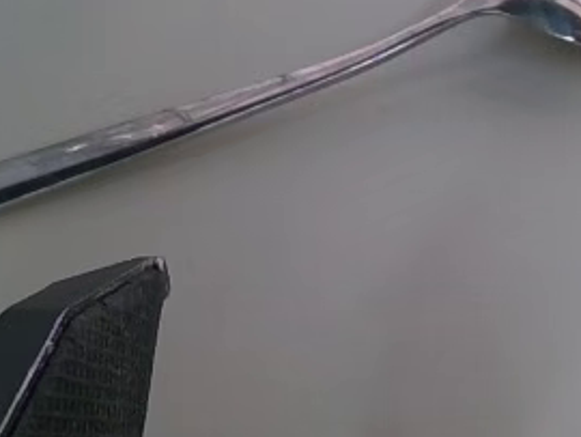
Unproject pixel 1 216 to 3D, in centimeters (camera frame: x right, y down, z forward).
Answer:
(-5.8, 0.0, 17.3)

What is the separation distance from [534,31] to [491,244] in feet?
0.213

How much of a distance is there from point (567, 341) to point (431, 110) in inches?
2.41

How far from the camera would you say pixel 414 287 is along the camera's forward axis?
15.8cm

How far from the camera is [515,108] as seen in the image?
0.610 ft

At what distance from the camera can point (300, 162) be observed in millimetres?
178

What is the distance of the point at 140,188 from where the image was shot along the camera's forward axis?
176mm

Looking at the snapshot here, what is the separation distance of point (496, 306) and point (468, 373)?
0.015 m

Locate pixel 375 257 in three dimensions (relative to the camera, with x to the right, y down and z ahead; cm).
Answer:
(1.6, 0.7, 16.2)

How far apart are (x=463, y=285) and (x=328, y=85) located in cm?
5.9

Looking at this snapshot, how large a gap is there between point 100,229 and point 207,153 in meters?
0.028

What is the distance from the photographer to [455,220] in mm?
168

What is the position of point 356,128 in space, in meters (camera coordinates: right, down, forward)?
(0.014, -0.019, 0.184)

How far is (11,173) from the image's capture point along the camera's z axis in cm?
17.6

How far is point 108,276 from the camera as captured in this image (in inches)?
3.61

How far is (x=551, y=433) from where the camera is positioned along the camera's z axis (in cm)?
13.9

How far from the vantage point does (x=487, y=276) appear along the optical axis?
159mm

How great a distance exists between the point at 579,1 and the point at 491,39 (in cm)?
2.2
